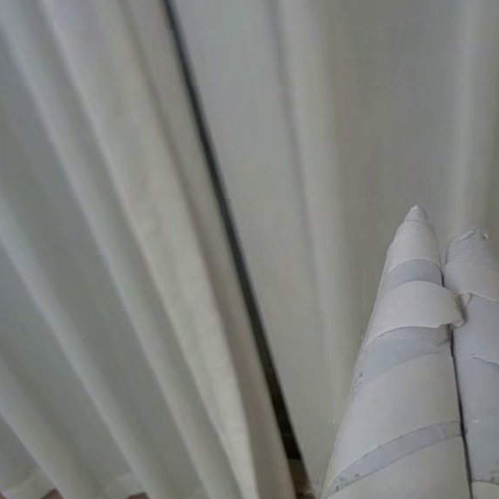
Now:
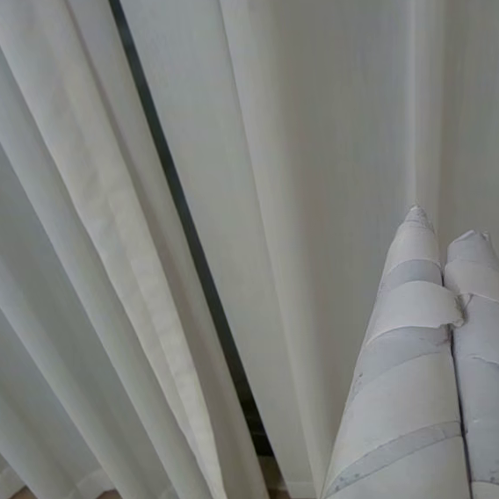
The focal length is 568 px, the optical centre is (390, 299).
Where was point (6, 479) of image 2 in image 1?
[34, 483]
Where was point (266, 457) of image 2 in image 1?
[294, 460]
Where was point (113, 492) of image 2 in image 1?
[142, 495]
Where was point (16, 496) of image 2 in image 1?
out of view
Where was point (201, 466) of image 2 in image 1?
[234, 469]
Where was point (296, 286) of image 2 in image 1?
[339, 290]
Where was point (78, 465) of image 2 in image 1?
[107, 468]
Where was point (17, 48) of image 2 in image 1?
[78, 54]
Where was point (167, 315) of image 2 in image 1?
[209, 318]
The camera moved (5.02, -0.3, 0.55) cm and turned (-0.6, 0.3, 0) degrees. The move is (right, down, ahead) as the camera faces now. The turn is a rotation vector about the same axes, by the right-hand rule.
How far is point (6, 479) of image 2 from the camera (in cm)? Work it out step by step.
Same point in image 1: (34, 483)
Lens distortion: too large to triangulate
Estimated depth ≈ 119.6 cm
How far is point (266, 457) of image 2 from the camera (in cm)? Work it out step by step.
Same point in image 1: (294, 460)
Lens distortion: small
Without the rotation = (294, 460) rotated by (0.6, -0.3, 0) degrees = (291, 454)
Parallax in x = 291 − 266 = 25 px
Pixels from centre = 291 − 390 = -99 px
Depth = (focal length × move right − pixels from centre × move ahead) ÷ parallax = (568 × 5.02 − (-99) × 0.55) ÷ 25 = (2851.36 − (-54.45)) ÷ 25 = 2905.81 ÷ 25 = 116.2 cm
